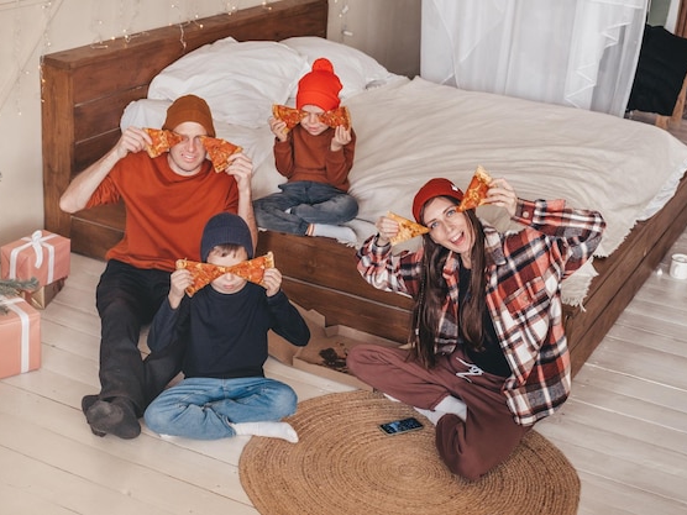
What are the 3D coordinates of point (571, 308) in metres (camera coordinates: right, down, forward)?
(0.64, 0.14, 2.89)

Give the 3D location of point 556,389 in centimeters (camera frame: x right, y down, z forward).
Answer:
(53, 33, 258)

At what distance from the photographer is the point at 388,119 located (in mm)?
4056

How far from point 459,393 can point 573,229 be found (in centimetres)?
52

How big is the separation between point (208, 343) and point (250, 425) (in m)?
0.23

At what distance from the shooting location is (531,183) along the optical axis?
11.1ft

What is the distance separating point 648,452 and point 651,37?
138 inches

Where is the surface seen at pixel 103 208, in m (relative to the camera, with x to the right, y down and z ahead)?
(-0.82, -0.17, 3.55)

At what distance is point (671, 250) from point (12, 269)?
2.52 meters

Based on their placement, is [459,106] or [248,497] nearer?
[248,497]

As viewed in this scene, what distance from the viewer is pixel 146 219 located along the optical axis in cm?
308

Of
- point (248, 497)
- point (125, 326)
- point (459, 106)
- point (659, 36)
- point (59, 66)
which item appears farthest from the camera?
point (659, 36)

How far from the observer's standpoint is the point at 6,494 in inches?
92.4

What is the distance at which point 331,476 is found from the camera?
2.52 m

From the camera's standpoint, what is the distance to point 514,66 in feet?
15.0

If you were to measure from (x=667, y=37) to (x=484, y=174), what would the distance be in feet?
12.0

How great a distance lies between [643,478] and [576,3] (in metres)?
2.36

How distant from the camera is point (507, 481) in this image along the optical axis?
2.55 metres

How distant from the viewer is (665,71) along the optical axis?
547 centimetres

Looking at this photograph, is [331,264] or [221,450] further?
[331,264]

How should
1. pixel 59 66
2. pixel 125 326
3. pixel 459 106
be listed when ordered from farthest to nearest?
pixel 459 106 > pixel 59 66 > pixel 125 326

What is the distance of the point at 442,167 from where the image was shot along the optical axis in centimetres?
353

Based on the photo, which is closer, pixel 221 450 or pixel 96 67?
pixel 221 450
